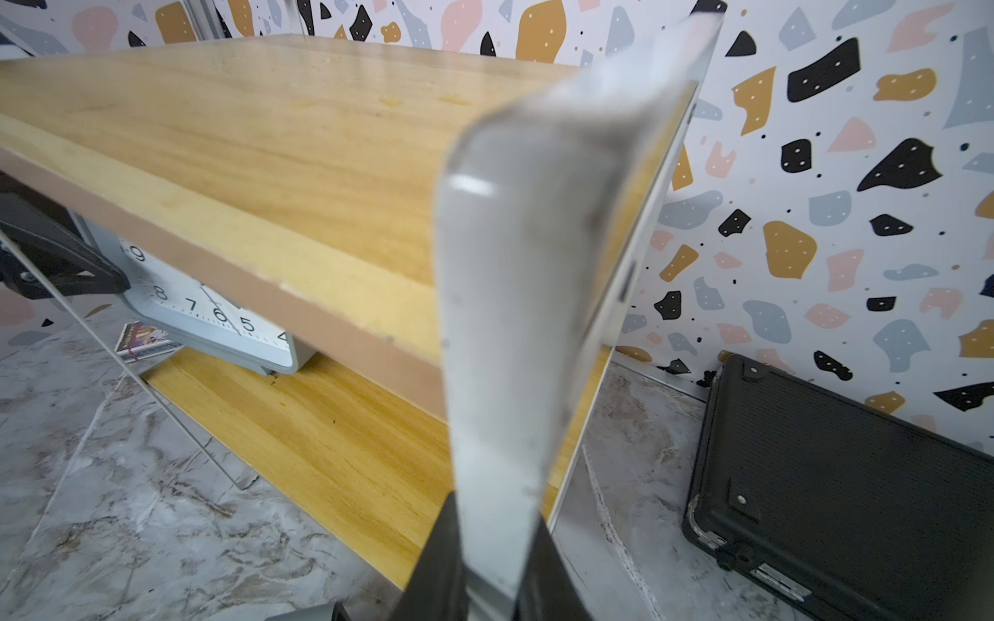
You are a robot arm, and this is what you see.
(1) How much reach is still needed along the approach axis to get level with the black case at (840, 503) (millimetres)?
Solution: Estimated 134 millimetres.
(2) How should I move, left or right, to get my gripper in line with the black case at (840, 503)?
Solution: right
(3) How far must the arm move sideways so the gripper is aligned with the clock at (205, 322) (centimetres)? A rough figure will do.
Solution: It comes to 21 centimetres left.
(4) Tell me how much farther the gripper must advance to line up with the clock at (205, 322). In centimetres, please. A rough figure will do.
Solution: 16 centimetres from the fingertips.
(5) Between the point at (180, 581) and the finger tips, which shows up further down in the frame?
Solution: The point at (180, 581) is further down in the frame.
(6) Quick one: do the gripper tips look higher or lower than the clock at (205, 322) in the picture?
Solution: The gripper tips are lower in the picture.
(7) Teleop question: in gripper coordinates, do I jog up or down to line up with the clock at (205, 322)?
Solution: It's down.
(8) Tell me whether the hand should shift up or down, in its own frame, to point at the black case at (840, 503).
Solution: It's down in the gripper's frame.
